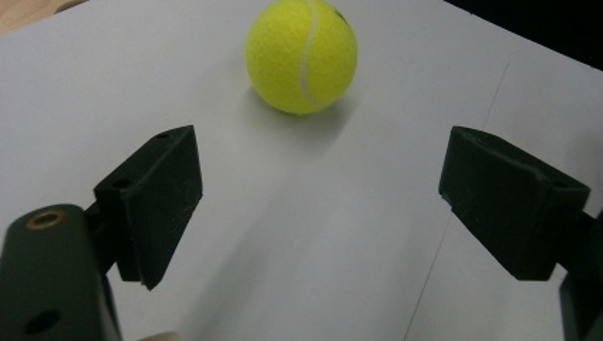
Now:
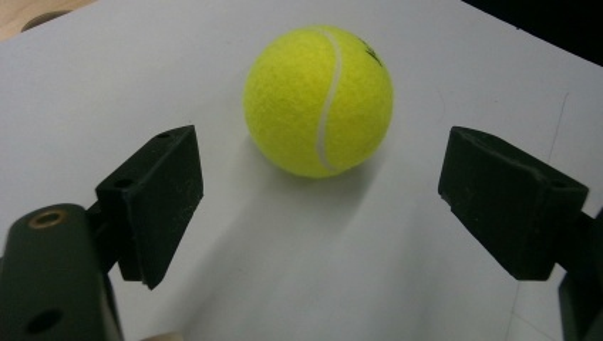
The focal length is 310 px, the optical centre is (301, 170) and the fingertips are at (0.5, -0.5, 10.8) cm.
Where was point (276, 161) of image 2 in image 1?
[271, 98]
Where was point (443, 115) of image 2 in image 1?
[404, 78]
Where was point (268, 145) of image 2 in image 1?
[264, 83]
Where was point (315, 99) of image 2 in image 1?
[298, 43]
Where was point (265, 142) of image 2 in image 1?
[262, 81]
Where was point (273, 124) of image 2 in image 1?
[269, 64]
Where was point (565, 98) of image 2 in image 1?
[506, 68]
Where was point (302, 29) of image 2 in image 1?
out of view
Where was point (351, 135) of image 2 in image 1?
[326, 71]
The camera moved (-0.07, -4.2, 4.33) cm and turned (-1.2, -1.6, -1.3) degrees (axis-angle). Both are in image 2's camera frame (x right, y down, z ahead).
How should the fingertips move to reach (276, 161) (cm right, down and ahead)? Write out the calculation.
Match in image 1: (271, 98)
Lens distortion: small
Corrected for the turn = (271, 98) rotated by (1.2, 1.6, 1.3) degrees = (281, 91)
Parallax in y = 91 - 161 = -70 px
Pixels from centre = 91 - 170 = -79 px
Depth = (focal length * move down - pixels from centre * move ahead) / parallax = (310 * (-4.2) - (-79) * 4.33) / (-70) = (-1302 - (-342.07)) / (-70) = -959.93 / (-70) = 13.7 cm
Right of the camera = (x - centre x) * depth / focal length = (276 - 301) * 13.7 / 310 = -1.1 cm
Down from the camera = (y - centre y) * depth / focal length = (161 - 170) * 13.7 / 310 = -0.4 cm
From the fingertips = (right, down, depth) - fingertips = (-1.1, -0.4, 13.7) - (0.5, -0.5, 10.8) = (-1.6, 0.1, 2.9) cm
Is that point where the fingertips would close? no
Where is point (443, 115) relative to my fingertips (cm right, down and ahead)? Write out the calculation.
Match in image 1: (404, 78)
Lens distortion: small
Corrected for the turn = (404, 78) rotated by (1.2, 1.6, 1.3) degrees = (417, 72)
Parallax in y = 72 - 115 = -43 px
Pixels from centre = 72 - 170 = -98 px
Depth = (focal length * move down - pixels from centre * move ahead) / parallax = (310 * (-4.2) - (-98) * 4.33) / (-43) = (-1302 - (-424.34)) / (-43) = -877.66 / (-43) = 20.4 cm
Right of the camera = (x - centre x) * depth / focal length = (443 - 301) * 20.4 / 310 = 9.3 cm
Down from the camera = (y - centre y) * depth / focal length = (115 - 170) * 20.4 / 310 = -3.6 cm
From the fingertips = (right, down, depth) - fingertips = (9.3, -3.6, 20.4) - (0.5, -0.5, 10.8) = (8.8, -3.1, 9.6) cm
Is that point where the fingertips would close? no
